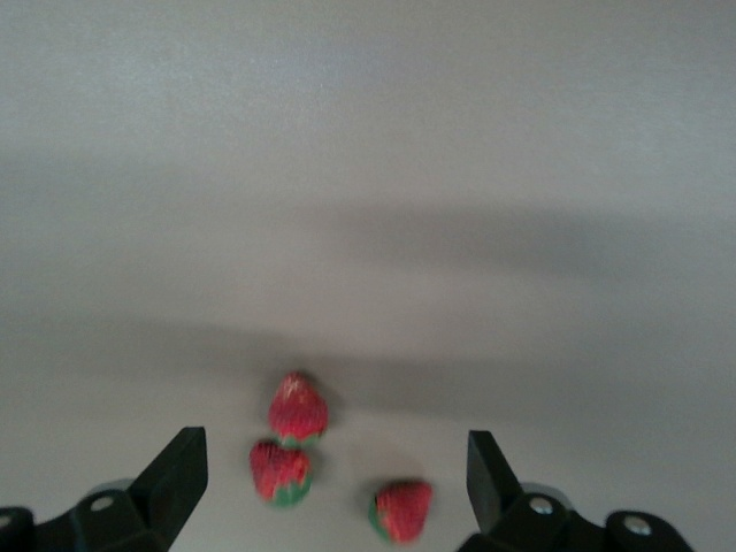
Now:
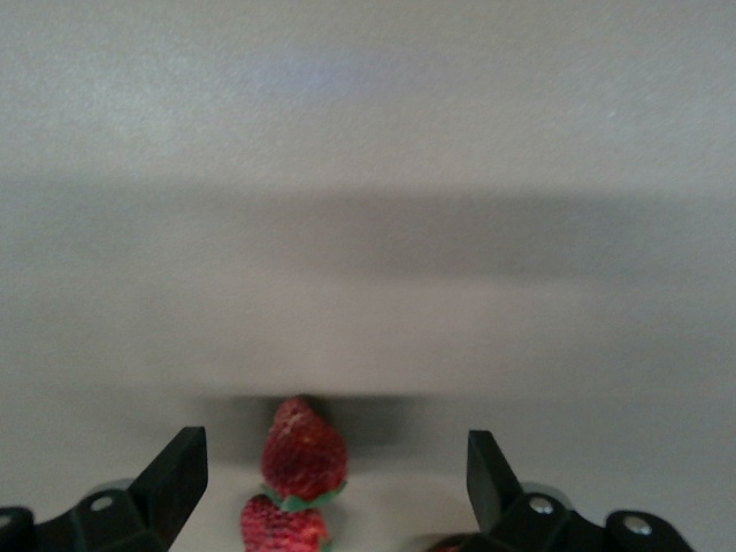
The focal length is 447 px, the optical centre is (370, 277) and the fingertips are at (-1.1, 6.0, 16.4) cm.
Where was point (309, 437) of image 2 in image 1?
[304, 399]
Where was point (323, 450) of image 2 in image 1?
[312, 408]
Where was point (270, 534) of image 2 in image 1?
[271, 463]
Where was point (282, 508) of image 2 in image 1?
[281, 445]
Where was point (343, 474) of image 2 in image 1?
[324, 425]
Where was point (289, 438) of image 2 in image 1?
[289, 398]
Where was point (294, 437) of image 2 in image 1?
[293, 398]
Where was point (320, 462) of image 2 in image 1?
[310, 417]
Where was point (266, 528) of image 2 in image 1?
[268, 459]
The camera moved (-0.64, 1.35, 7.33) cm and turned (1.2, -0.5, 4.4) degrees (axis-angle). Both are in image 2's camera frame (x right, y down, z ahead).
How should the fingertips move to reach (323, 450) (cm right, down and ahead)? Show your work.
Same point in image 1: (312, 408)
Lens distortion: small
Corrected for the turn = (312, 408) rotated by (-1.2, 0.5, -4.4) degrees = (326, 422)
Shift in y = 422 - 450 = -28 px
Pixels from centre = 422 - 277 = 145 px
Depth = (focal length * move down - pixels from centre * move ahead) / shift = (447 * 1.35 - 145 * 7.33) / (-28) = (603.45 - 1062.85) / (-28) = -459.4 / (-28) = 16.4 cm
Right of the camera = (x - centre x) * depth / focal length = (323 - 370) * 16.4 / 447 = -1.7 cm
Down from the camera = (y - centre y) * depth / focal length = (450 - 277) * 16.4 / 447 = 6.3 cm
From the fingertips = (right, down, depth) - fingertips = (-1.7, 6.3, 16.4) - (-1.1, 6.0, 16.4) = (-0.6, 0.3, 0.0) cm
Is that point where the fingertips would close? yes
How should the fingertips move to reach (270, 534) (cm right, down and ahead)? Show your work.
Same point in image 1: (271, 463)
Lens distortion: small
Corrected for the turn = (271, 463) rotated by (-1.2, 0.5, -4.4) degrees = (289, 481)
Shift in y = 481 - 534 = -53 px
Pixels from centre = 481 - 277 = 204 px
Depth = (focal length * move down - pixels from centre * move ahead) / shift = (447 * 1.35 - 204 * 7.33) / (-53) = (603.45 - 1495.32) / (-53) = -891.87 / (-53) = 16.8 cm
Right of the camera = (x - centre x) * depth / focal length = (270 - 370) * 16.8 / 447 = -3.8 cm
Down from the camera = (y - centre y) * depth / focal length = (534 - 277) * 16.8 / 447 = 9.7 cm
From the fingertips = (right, down, depth) - fingertips = (-3.8, 9.7, 16.8) - (-1.1, 6.0, 16.4) = (-2.7, 3.7, 0.4) cm
Is that point where the fingertips would close? no
